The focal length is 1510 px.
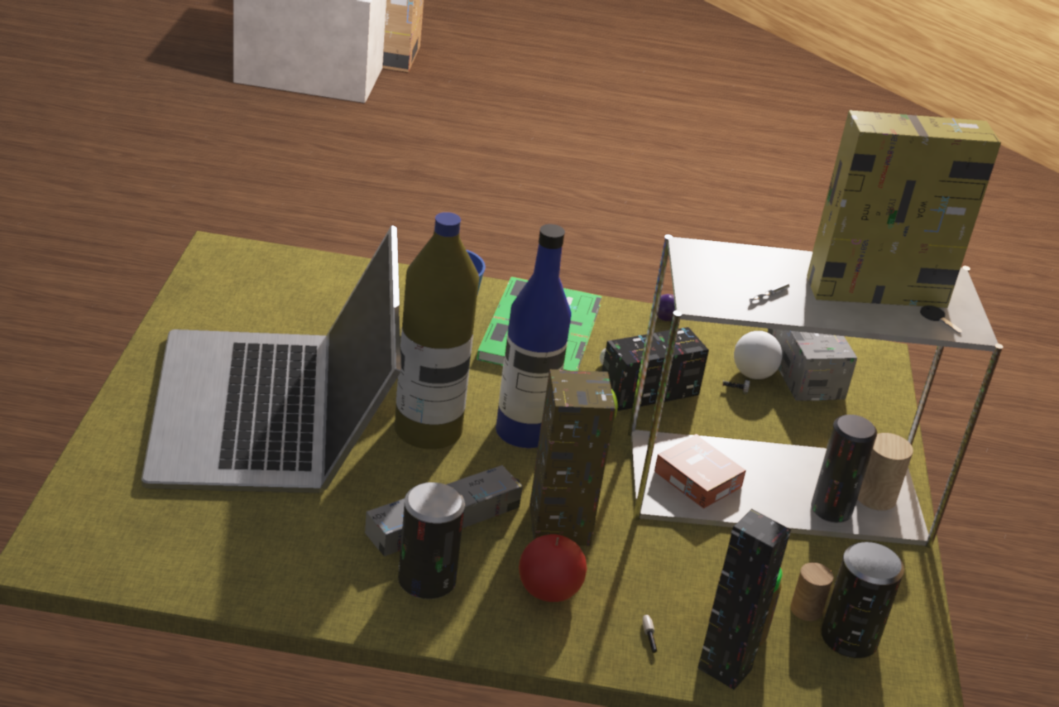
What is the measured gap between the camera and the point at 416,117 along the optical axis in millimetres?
4140

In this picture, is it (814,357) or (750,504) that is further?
(814,357)

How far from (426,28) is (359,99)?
0.577 m

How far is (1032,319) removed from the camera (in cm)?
363.2

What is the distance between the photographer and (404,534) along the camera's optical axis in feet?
5.438

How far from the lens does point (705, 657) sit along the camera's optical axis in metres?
1.640

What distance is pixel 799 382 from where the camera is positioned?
2.073m

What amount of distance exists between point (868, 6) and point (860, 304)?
3106 mm

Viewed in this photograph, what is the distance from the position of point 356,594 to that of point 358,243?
77.33 inches

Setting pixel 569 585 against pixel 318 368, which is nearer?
pixel 569 585

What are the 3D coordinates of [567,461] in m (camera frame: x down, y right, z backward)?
(0.123, 0.044, -1.719)

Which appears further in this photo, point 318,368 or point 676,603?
point 318,368

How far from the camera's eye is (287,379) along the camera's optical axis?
6.492ft

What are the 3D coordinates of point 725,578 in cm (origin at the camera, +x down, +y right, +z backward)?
(23.3, 20.3, -157.3)

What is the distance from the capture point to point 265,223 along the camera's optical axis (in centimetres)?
359.9

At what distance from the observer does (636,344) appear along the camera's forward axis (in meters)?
2.019

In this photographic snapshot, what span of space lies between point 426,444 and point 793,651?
525 mm
